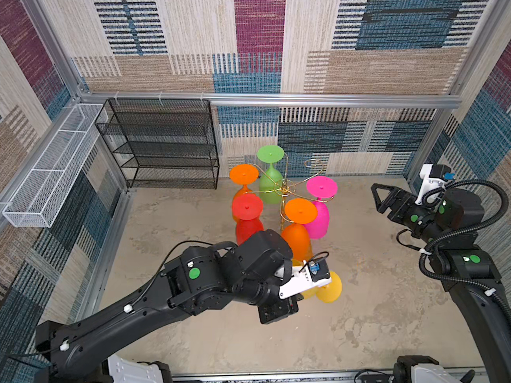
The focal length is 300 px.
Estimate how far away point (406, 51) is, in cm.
88.7
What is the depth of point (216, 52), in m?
0.872
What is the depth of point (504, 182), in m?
0.799
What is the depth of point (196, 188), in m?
1.212
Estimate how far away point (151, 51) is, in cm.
86.2
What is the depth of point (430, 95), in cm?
99.0
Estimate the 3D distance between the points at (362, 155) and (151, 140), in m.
0.829
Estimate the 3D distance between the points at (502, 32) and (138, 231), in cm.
126.0
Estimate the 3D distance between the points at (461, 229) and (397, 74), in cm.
63.0
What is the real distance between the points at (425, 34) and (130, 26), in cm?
82.4
